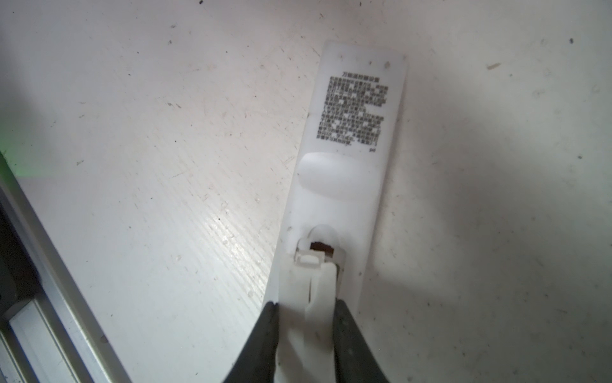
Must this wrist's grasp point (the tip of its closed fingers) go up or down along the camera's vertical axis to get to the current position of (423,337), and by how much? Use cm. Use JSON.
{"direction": "down", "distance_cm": 2.7}

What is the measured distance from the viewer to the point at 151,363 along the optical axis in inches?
5.08

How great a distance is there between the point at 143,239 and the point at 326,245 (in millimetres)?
116

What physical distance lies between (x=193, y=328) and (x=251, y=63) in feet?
0.520

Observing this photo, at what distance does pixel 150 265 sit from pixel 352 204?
0.129 m

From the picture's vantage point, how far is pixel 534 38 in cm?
12.9

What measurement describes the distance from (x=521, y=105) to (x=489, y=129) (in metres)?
0.023

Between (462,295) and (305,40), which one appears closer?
(462,295)

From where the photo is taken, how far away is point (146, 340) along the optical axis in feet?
0.428

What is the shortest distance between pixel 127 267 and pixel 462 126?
0.221 m

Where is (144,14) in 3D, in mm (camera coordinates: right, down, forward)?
(-114, -115, 152)

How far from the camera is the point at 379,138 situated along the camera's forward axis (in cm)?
11.4

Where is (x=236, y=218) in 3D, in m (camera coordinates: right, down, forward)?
(-0.042, 0.017, 0.132)

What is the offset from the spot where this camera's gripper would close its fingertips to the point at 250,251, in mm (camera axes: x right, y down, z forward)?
(-32, -15, 35)

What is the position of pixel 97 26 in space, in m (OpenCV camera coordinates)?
(-0.149, -0.108, 0.155)

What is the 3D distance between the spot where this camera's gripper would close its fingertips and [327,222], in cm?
4.0

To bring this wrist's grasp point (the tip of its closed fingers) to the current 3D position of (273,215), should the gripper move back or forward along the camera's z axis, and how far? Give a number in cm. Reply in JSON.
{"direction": "forward", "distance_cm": 3.6}

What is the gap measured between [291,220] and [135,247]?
0.344 feet

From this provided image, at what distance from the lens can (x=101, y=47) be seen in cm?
15.2

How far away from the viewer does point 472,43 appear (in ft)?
0.431

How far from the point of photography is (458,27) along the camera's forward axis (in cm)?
13.3

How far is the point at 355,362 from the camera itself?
62mm

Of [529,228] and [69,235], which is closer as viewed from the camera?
[529,228]

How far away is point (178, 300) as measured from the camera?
131 mm
